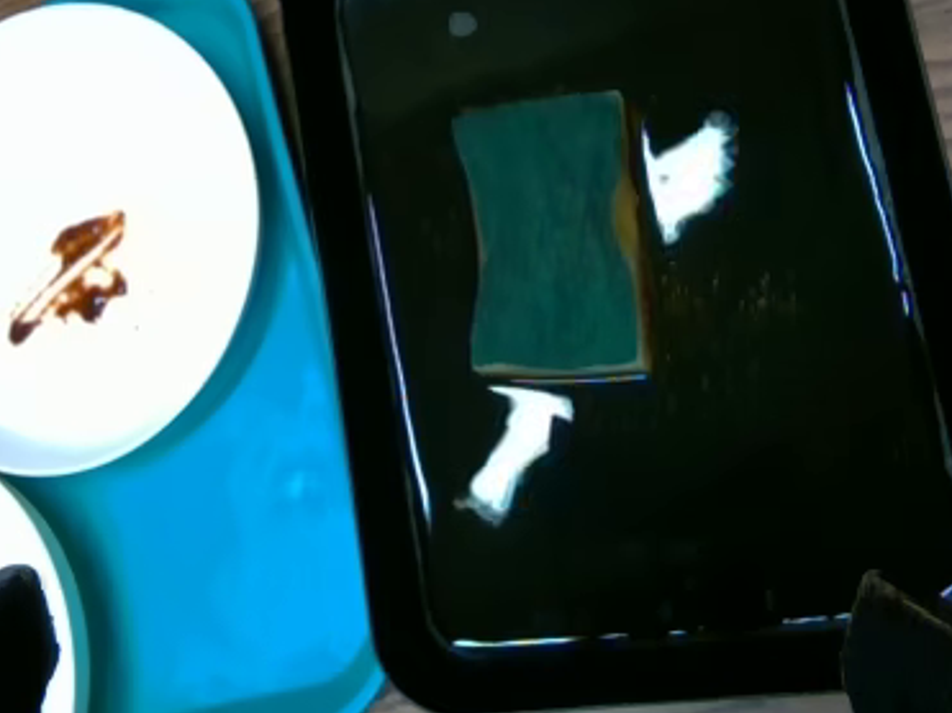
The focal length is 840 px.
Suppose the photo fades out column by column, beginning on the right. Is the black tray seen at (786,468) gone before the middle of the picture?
yes
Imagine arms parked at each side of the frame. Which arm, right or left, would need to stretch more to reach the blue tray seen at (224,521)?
right
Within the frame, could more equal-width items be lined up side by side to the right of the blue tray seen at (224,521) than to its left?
yes
